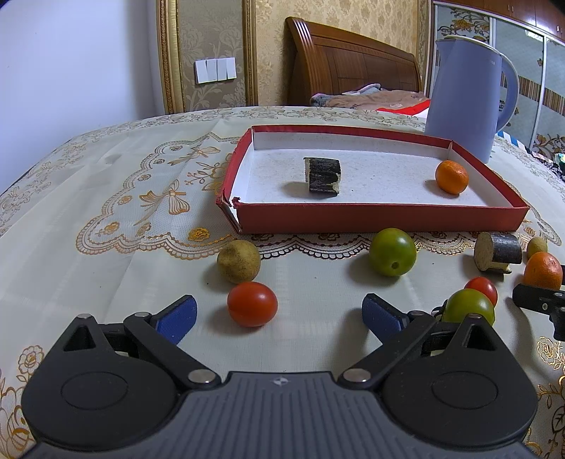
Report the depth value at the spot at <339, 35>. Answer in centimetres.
116.2 cm
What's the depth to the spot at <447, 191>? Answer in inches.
10.5 in
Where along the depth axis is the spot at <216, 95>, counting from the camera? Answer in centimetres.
90.2 cm
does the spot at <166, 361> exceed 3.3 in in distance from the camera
Nope
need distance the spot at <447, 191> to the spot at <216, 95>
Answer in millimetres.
914 mm
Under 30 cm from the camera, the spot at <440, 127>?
Nope
